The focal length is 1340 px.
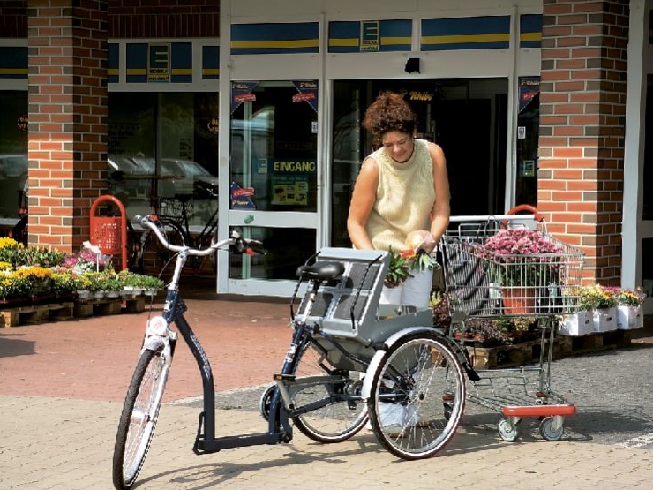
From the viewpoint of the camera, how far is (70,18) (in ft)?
45.0

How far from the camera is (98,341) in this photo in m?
11.2

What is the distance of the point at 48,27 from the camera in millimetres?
13830

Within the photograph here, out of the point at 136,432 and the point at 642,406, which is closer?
the point at 136,432

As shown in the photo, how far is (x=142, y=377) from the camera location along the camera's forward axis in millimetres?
6313

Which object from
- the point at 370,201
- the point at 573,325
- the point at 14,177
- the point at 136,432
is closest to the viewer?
the point at 136,432

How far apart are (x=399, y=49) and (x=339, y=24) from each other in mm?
744

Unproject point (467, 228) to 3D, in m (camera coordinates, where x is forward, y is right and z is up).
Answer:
(8.73, 0.92, 0.11)

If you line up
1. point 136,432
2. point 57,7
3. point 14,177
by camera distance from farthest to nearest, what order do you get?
point 14,177, point 57,7, point 136,432

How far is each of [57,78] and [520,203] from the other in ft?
16.1

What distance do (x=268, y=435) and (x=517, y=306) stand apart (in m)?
1.68

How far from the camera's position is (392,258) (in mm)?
7338

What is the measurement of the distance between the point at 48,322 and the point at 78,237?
1748mm

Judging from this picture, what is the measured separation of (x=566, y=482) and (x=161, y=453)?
2.13 m

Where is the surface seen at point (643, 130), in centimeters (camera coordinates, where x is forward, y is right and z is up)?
(1241, 295, 107)

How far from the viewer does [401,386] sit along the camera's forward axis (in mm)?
7088

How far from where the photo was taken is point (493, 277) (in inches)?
295

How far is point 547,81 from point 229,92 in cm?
442

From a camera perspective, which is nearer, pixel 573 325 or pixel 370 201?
pixel 370 201

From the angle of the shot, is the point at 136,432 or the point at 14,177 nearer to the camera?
the point at 136,432

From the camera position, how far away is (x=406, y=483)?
6552mm

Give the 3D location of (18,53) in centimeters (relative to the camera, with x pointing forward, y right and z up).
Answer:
(1780, -408, 254)

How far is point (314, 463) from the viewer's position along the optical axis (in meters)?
6.97
